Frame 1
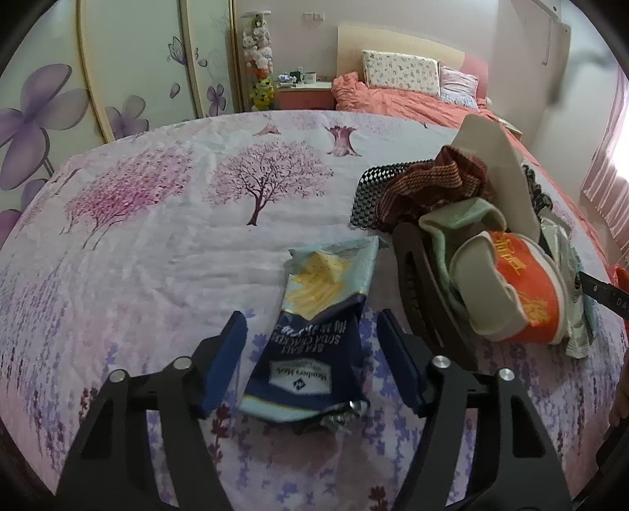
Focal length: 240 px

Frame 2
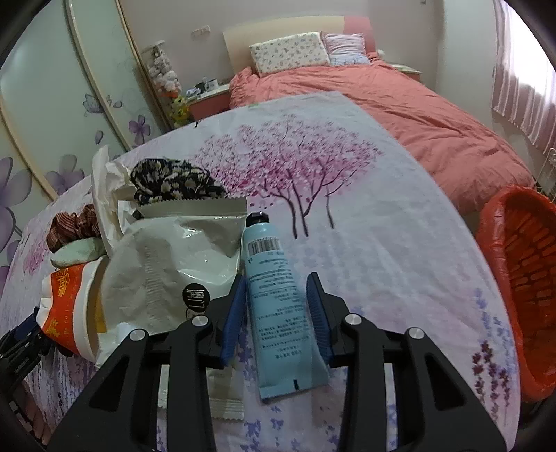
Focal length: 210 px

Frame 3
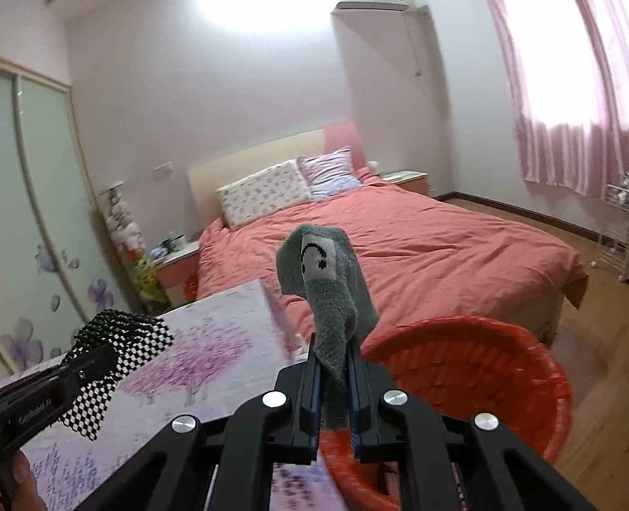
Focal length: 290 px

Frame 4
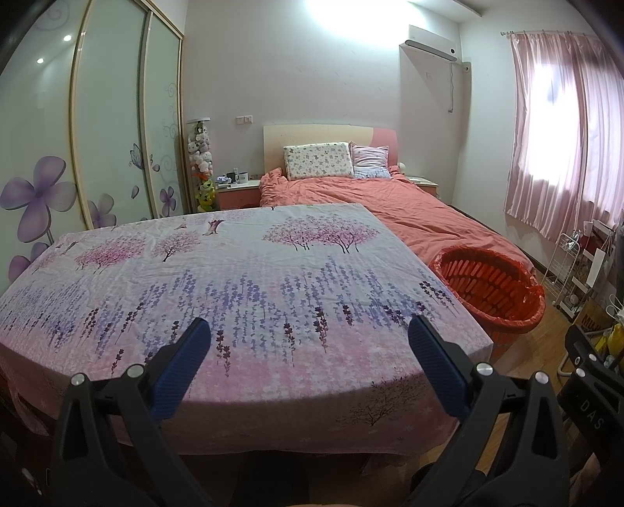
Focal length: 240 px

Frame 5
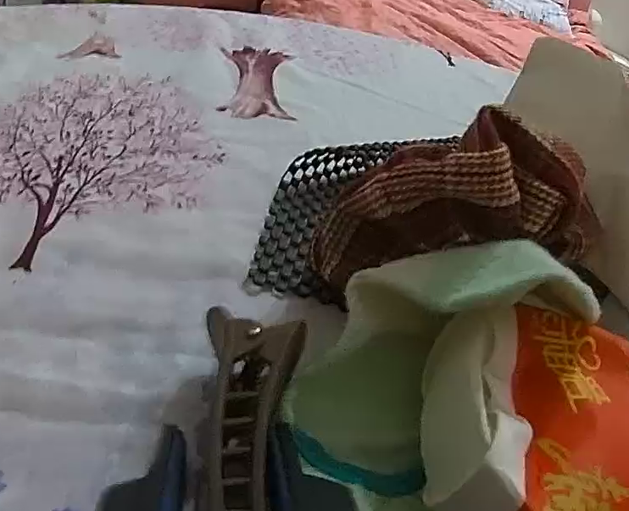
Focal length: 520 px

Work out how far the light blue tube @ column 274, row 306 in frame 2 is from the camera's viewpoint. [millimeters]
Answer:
112
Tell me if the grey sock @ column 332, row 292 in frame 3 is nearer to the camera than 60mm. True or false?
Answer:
false
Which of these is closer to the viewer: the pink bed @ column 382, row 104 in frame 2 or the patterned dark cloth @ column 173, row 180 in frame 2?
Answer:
patterned dark cloth
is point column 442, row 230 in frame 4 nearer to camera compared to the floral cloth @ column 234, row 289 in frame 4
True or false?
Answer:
false
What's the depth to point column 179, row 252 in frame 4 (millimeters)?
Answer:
462
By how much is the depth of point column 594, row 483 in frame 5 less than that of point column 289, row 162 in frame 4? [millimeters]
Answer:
2114
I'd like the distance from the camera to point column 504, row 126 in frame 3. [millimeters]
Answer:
2079
